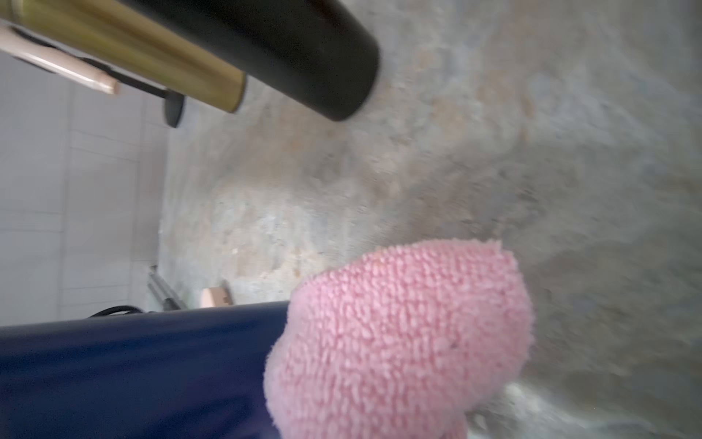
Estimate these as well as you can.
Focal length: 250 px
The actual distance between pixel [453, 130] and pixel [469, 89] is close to 2.2 centimetres.
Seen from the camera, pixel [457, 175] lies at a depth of 14.5 centimetres.
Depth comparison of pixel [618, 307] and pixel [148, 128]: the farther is pixel [148, 128].
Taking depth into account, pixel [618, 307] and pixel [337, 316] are 12.2 centimetres apart.
